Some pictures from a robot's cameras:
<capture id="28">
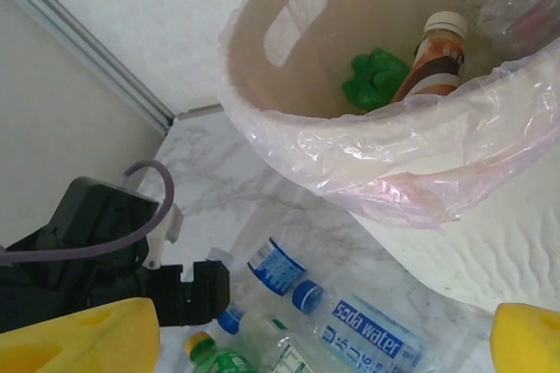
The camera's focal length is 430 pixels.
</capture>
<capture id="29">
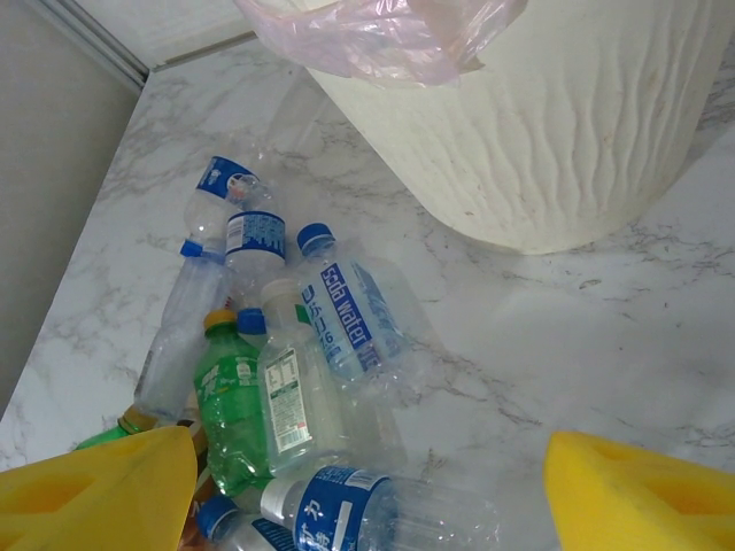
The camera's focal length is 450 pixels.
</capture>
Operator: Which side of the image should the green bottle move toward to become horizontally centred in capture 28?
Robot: left
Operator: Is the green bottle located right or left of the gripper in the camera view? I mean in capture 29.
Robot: left
